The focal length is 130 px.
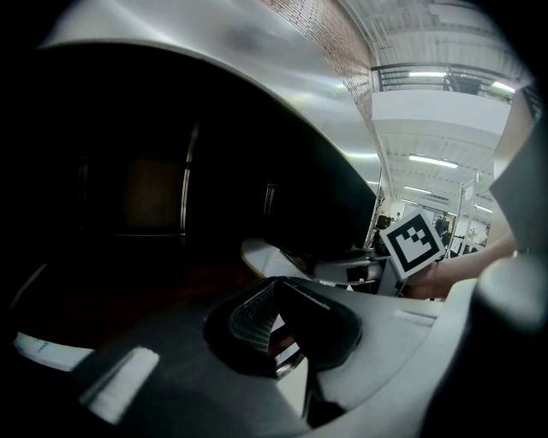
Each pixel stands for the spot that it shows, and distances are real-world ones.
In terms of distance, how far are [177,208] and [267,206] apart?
376 millimetres

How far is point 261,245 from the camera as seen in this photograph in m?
0.34

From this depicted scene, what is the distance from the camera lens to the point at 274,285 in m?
0.09

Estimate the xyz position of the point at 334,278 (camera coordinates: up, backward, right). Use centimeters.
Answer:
(-9.5, -17.7, 9.1)

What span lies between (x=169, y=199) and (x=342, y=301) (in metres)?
0.48

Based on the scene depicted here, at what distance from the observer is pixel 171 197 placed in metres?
0.34

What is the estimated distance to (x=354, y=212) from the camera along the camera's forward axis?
1.119 ft

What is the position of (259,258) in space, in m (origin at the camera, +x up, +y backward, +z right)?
(-0.099, -0.294, -0.038)

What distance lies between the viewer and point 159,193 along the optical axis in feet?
1.04

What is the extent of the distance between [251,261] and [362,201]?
0.34 metres

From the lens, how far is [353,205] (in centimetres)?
34.4

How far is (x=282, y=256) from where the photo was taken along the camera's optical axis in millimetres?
307

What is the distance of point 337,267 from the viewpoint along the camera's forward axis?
0.17 meters

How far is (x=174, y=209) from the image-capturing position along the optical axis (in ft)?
1.17

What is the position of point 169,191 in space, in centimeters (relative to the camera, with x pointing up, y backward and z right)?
(8.1, -33.6, -33.1)

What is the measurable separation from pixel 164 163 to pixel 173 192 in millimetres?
92
